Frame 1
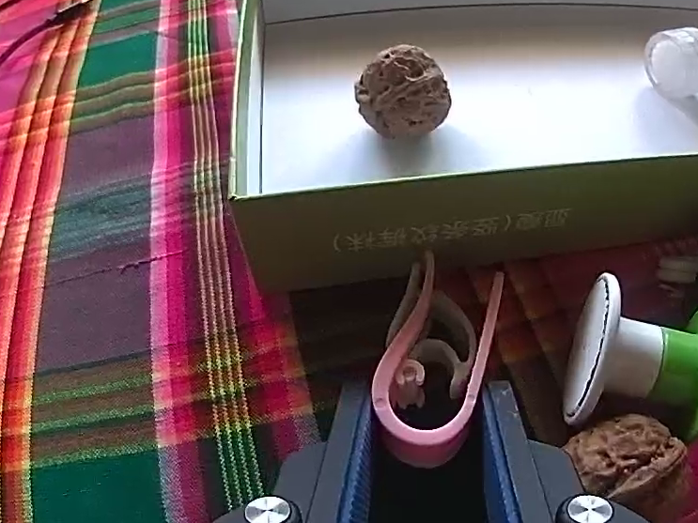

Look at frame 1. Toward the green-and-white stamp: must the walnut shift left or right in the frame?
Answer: Right.
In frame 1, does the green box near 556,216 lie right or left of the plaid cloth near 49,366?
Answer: Right.
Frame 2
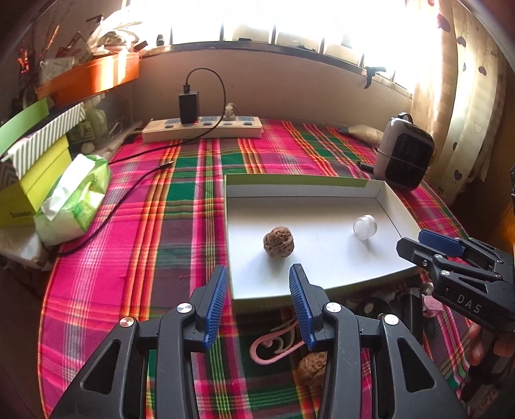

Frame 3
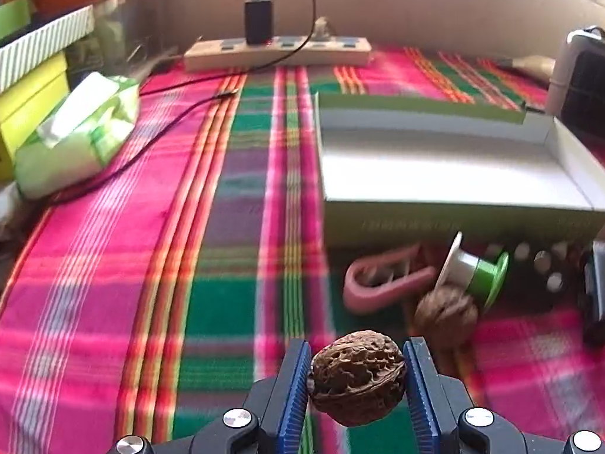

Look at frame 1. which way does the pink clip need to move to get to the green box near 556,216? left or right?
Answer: Right.
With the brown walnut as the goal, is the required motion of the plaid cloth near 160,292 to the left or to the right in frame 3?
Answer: Right.
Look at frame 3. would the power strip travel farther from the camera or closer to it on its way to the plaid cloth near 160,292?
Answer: Closer.
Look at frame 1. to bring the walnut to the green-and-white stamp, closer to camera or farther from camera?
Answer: Closer.
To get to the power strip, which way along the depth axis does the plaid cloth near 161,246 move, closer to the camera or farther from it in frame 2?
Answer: Farther.
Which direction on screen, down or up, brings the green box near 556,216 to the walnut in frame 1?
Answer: Up.
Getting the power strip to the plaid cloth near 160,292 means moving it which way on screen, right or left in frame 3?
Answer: Left.
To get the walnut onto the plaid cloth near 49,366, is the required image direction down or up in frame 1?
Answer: Down.
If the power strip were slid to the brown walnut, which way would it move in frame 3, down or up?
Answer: Down.
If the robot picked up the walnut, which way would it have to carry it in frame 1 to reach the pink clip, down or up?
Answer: Down.
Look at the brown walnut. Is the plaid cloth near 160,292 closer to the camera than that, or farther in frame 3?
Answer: Farther.
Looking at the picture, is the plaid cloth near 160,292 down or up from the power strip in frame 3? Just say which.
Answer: Down.
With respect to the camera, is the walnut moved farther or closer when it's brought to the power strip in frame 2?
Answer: Farther.
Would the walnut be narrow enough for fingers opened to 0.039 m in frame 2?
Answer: Yep.
